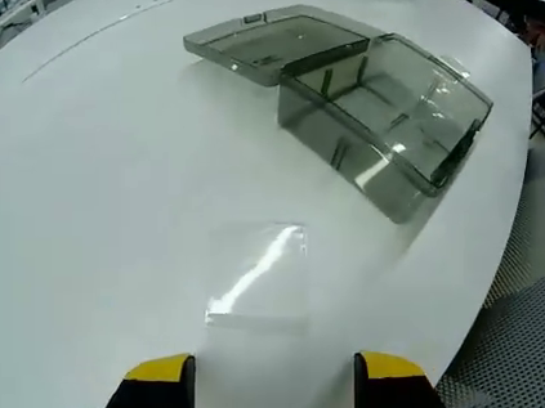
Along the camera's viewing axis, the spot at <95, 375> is 10 cm out.
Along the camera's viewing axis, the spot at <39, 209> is 15 cm out.
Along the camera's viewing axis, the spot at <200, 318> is 12 cm out.
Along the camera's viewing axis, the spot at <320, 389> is 11 cm out.
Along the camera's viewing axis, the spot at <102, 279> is 13 cm out.
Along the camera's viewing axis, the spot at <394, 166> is 13 cm out.
